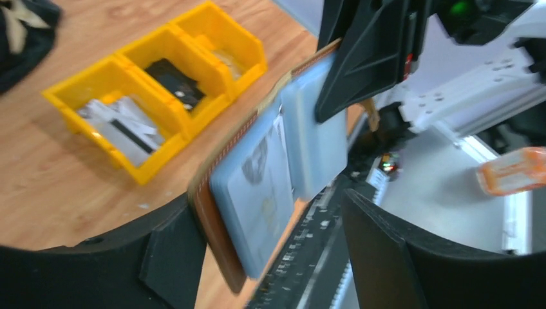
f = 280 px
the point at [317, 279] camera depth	50 centimeters
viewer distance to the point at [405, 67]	21 centimeters
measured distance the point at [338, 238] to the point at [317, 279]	9 centimeters
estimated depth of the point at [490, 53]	67 centimeters
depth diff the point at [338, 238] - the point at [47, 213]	15 centimeters
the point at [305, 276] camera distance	49 centimeters
